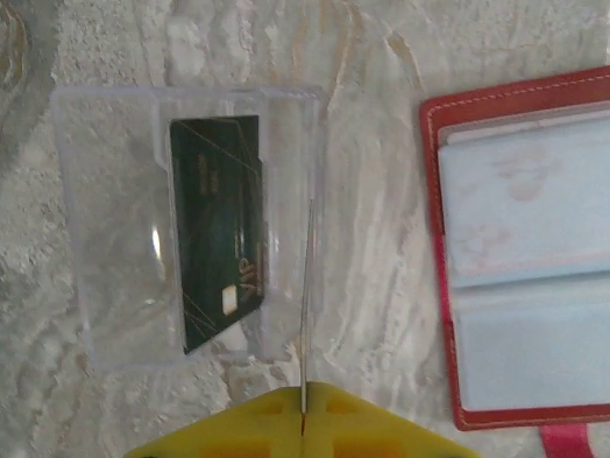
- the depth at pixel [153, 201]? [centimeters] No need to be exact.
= 22
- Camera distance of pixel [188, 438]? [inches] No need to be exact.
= 3
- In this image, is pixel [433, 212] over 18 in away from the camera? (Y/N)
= N
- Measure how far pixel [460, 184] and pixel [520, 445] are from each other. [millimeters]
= 141
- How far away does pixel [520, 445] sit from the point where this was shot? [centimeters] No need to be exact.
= 23
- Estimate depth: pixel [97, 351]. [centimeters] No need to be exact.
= 24
